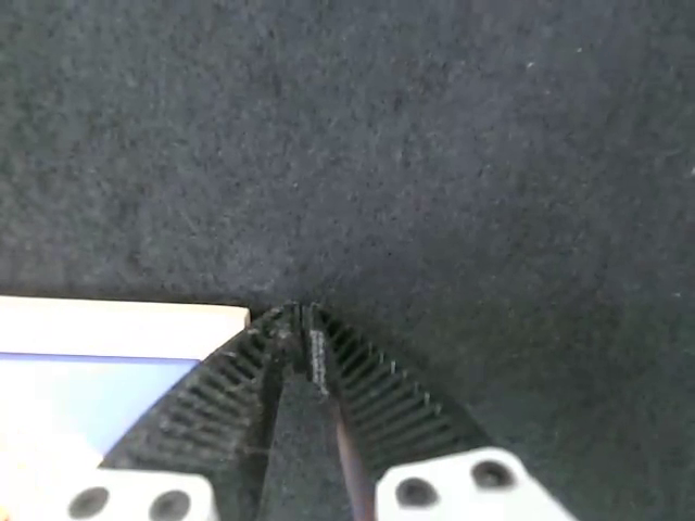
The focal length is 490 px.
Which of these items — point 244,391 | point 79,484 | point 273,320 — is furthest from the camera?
point 273,320

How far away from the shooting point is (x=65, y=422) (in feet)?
0.394

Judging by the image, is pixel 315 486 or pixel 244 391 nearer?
pixel 244 391

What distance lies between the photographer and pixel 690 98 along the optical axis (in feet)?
0.382

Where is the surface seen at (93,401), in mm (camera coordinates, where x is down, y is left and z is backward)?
(36, 60, -119)

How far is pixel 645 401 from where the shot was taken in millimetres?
131

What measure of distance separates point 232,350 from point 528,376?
0.075 m

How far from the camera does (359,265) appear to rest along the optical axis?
120 mm

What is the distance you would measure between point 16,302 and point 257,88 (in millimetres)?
76

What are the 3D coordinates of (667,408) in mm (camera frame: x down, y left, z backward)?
(41, -87, -131)

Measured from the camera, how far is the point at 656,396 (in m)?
0.131

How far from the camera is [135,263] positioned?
118mm

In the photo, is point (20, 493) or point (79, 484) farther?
point (20, 493)

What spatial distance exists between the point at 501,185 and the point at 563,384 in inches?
2.17

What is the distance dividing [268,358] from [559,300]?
73 mm

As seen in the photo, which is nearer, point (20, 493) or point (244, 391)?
point (244, 391)

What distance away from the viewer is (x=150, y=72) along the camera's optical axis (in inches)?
4.31

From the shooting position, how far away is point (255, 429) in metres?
0.090

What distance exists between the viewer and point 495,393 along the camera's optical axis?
0.128m

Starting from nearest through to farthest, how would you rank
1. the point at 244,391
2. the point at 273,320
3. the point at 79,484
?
the point at 79,484, the point at 244,391, the point at 273,320

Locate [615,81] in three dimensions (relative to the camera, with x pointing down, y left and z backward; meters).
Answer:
(-0.040, -0.064, -0.115)

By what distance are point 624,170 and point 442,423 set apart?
77mm

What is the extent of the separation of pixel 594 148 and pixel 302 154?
69mm
